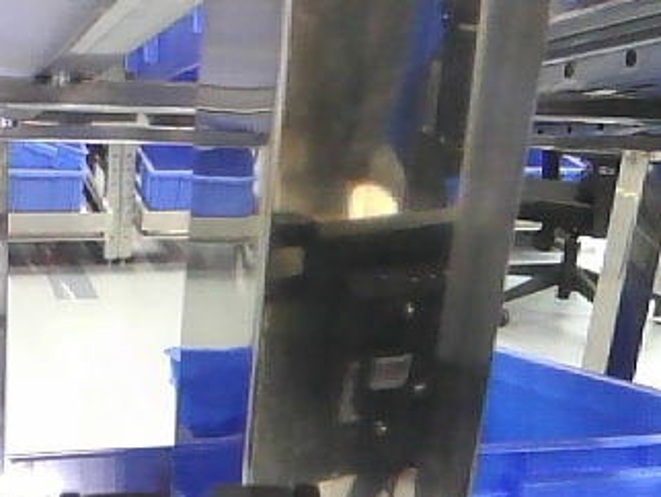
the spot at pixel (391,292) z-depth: 19.7 cm
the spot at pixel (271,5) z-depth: 17.4 cm
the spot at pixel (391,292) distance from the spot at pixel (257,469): 4.9 cm
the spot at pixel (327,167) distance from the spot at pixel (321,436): 5.2 cm
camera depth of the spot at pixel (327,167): 17.1 cm
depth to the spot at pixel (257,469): 16.3 cm
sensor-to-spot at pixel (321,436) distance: 18.9 cm
